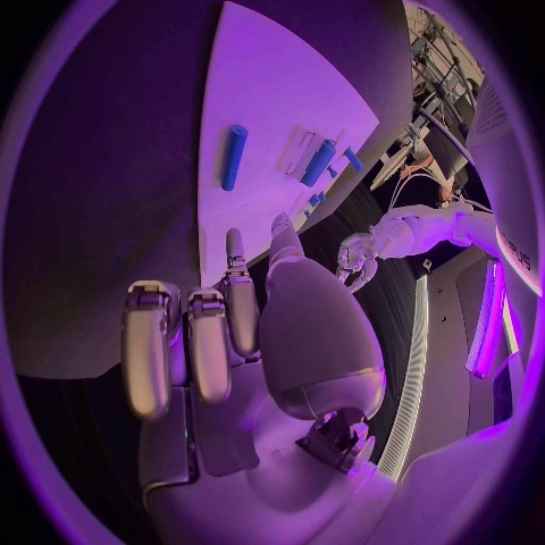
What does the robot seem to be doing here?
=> Reaching toward parts on a table
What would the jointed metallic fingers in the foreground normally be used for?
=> They are used for grasping and handling objects.
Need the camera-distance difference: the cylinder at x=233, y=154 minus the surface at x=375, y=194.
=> -1728 mm
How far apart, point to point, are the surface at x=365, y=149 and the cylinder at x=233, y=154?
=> 416 mm
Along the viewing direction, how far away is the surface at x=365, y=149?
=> 325 mm
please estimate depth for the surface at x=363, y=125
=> 212 mm
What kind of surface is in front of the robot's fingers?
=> A pale, flat tabletop
